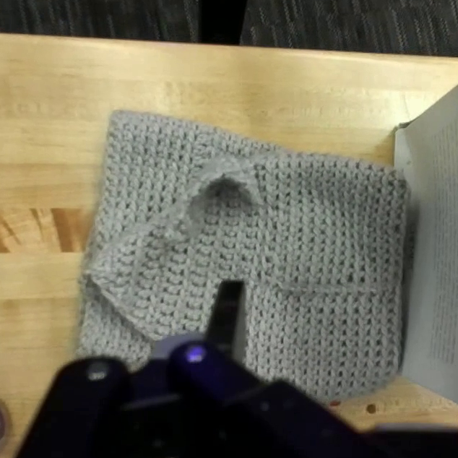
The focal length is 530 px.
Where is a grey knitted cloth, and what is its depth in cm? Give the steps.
Location: (265, 236)
Opposite edges: (91, 230), (403, 288)
Apparent size = sqrt((403 - 91)^2 + (288 - 230)^2) = 317 px
True size: about 18.4 cm
Distance from the camera = focal length * true size / apparent size = 530 * 18.4 / 317 = 30.8 cm
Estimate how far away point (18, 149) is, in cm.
31.1
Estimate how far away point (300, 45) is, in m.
1.291
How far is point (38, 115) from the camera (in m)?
0.313
